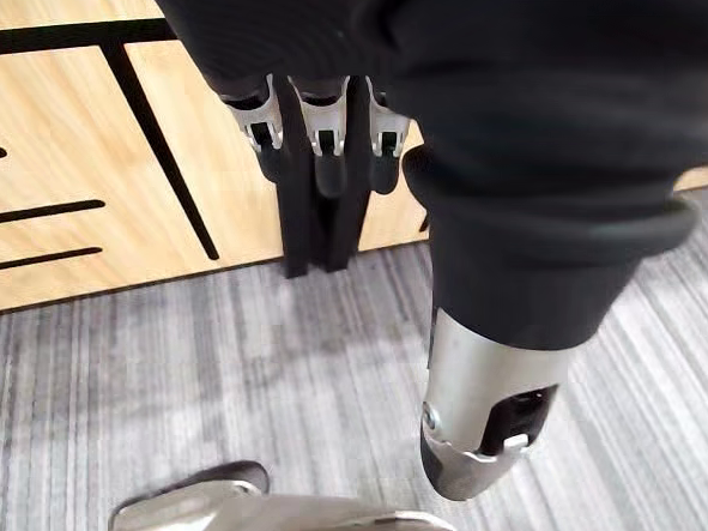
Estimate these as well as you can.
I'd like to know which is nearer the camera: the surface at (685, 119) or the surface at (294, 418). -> The surface at (685, 119) is nearer the lens.
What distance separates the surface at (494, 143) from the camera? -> The surface at (494, 143) sits about 6.2 centimeters away.
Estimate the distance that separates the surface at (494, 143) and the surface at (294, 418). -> About 64.8 centimeters.
